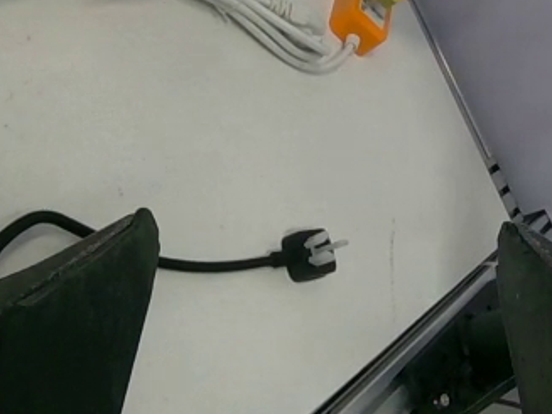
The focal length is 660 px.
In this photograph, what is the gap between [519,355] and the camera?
128 mm

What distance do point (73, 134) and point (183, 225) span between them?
0.282 feet

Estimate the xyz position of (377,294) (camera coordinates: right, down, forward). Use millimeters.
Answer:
(83, 71, 536)

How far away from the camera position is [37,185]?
0.372 meters

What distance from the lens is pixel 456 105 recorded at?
2.426 ft

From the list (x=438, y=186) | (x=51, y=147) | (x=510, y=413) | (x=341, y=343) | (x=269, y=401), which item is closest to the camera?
(x=51, y=147)

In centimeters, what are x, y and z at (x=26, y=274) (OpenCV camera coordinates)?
(-3.9, 1.0, 11.1)

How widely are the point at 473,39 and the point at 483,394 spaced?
45.1 centimetres

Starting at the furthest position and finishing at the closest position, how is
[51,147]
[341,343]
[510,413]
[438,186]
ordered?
[438,186]
[510,413]
[341,343]
[51,147]

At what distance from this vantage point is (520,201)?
819mm

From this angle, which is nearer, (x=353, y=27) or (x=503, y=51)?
(x=353, y=27)

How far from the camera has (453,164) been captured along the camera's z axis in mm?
690

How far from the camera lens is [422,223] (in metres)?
0.616

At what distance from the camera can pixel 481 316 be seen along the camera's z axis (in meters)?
0.574

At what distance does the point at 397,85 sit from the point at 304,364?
1.071ft

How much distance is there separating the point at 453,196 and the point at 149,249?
56.1 cm

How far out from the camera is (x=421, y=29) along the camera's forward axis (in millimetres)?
741

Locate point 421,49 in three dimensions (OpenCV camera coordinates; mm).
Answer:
(164, -178, 727)

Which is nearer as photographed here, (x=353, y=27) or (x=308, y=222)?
(x=308, y=222)

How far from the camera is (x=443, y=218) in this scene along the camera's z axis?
643 millimetres

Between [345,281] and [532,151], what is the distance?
15.76 inches

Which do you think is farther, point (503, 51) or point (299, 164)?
point (503, 51)

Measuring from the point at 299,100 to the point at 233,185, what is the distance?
0.119 metres
